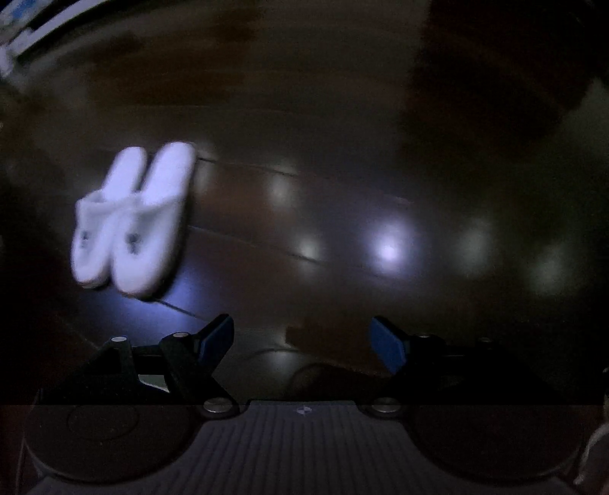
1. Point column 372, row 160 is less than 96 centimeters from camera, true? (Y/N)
Y
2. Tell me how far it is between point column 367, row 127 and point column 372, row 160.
I'd say 6.1 centimeters.
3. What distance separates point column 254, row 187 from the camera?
Depth: 39.3 centimeters.
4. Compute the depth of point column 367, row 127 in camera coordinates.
Its depth is about 40.8 centimeters.
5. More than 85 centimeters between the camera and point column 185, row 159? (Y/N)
N
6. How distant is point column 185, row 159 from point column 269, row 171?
Just about 14.3 centimeters.
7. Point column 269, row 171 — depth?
Close to 39.9 centimeters.
